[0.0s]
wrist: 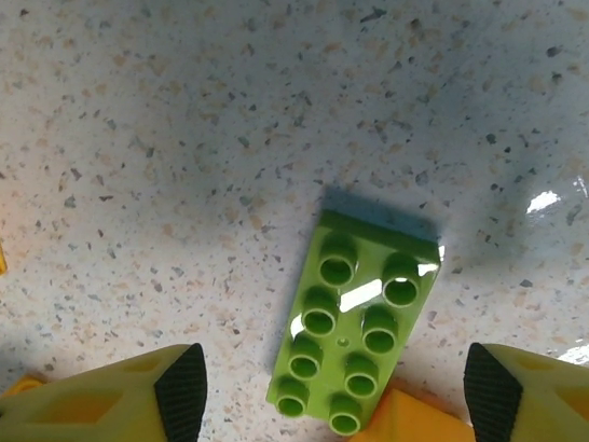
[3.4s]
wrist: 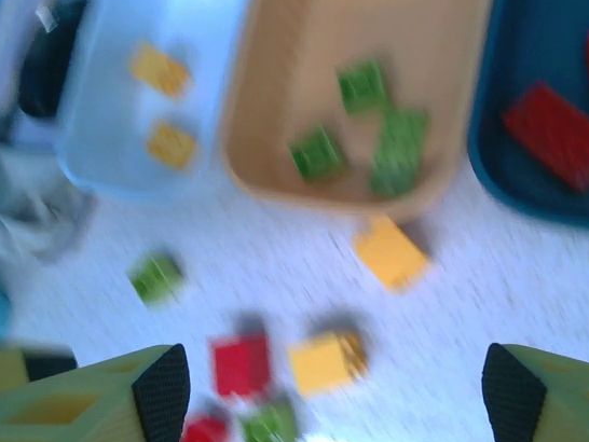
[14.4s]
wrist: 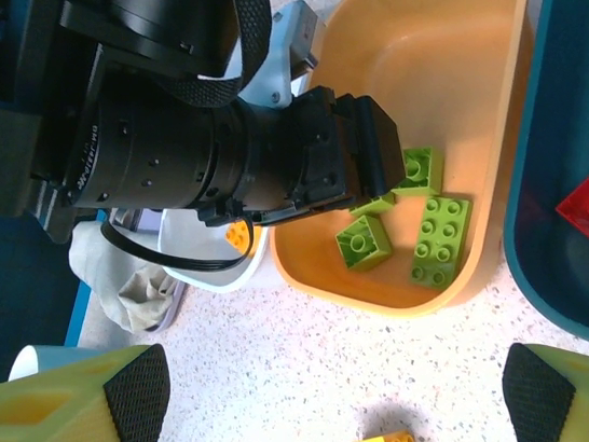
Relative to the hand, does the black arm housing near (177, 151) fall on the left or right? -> Left.
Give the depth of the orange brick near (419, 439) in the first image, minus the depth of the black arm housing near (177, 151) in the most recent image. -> -49 mm.
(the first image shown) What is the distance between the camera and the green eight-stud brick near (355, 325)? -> 110 mm.
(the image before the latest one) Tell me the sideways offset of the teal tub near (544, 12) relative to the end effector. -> Right by 141 mm.
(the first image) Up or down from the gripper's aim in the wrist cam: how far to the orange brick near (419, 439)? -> Down by 33 mm.
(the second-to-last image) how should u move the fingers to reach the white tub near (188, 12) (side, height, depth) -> Left by 142 mm; up by 64 mm; forward by 385 mm.
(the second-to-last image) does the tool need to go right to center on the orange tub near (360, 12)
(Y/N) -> Y.
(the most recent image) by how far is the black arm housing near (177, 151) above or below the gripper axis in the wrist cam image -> Up by 21 mm.
